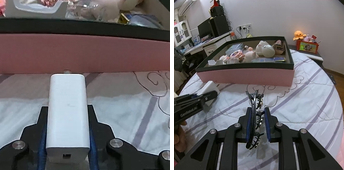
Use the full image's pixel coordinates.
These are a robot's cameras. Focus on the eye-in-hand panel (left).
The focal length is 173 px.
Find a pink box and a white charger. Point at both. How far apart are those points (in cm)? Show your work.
Pink box: at (69, 54), depth ~ 14.4 cm
White charger: at (67, 115), depth ~ 9.1 cm
Offset in the image plane ~ 3.7 cm
Depth offset = 14.4 - 9.1 = 5.3 cm
Straight-line distance = sqrt(offset in the image plane**2 + depth offset**2) = sqrt(3.7**2 + 5.3**2) = 6.5 cm
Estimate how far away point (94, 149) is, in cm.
7.6
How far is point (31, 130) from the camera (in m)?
0.089
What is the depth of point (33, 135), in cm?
8.5
